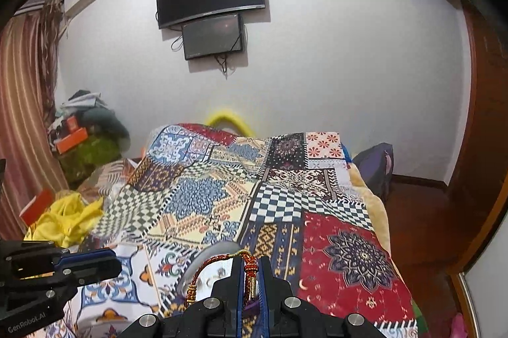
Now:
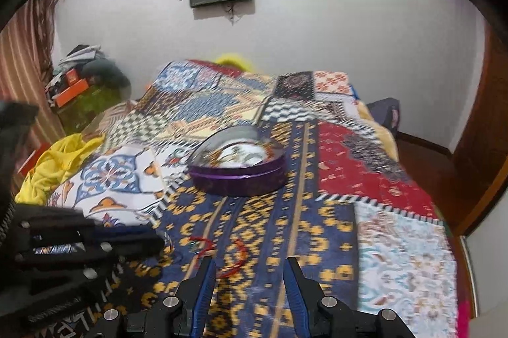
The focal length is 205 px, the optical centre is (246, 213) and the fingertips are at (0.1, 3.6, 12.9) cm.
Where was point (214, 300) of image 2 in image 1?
out of view
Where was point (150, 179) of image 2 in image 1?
[146, 286]
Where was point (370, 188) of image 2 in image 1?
[347, 305]
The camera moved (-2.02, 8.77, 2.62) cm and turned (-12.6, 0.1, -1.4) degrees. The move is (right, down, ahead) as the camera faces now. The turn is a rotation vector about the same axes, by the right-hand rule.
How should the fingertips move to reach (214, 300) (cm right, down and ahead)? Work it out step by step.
Match in image 1: out of view, so can't triangulate
Depth: about 13.1 cm
Right of the camera: about -2.2 cm
Down from the camera: about 6.0 cm
Offset = (right, down, depth) - fingertips = (-2.2, 6.0, 13.1) - (0.1, 3.6, 12.9) = (-2.3, 2.4, 0.2) cm
Is that point where the fingertips would close? no
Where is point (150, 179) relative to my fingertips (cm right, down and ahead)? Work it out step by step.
Match in image 1: (146, 286)
Lens distortion: too large to triangulate
Depth: about 24.0 cm
Right of the camera: about -12.3 cm
Down from the camera: about -4.4 cm
Offset = (right, down, depth) - fingertips = (-12.3, -4.4, 24.0) - (0.1, 3.6, 12.9) = (-12.4, -8.0, 11.1) cm
Is that point where the fingertips would close? no
